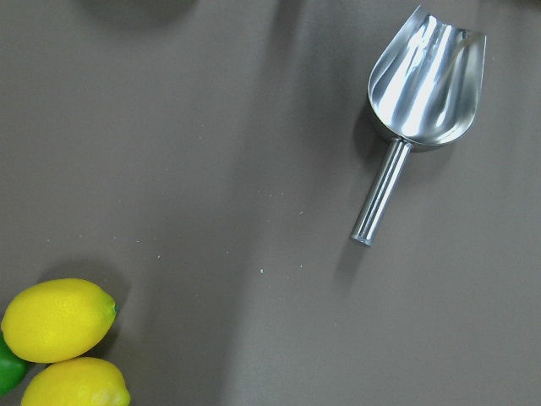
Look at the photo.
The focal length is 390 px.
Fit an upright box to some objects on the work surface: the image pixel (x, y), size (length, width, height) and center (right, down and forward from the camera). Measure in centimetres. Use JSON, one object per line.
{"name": "metal scoop", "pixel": [423, 90], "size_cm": [22.0, 9.4, 5.4], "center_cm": [12.6, -6.7, 34.7]}

